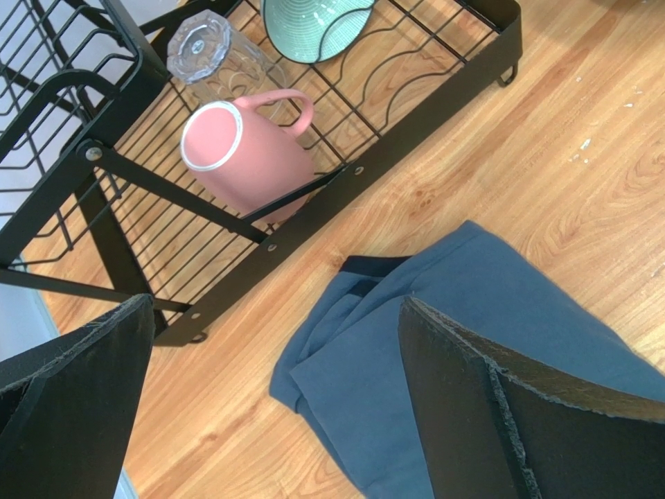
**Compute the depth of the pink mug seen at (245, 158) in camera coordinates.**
34.3cm

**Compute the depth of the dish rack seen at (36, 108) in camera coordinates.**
20.1cm

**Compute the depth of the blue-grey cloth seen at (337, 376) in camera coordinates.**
36.0cm

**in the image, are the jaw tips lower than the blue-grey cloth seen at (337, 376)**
no

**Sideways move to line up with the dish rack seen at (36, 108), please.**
left: 10.9cm

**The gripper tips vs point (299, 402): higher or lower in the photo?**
higher

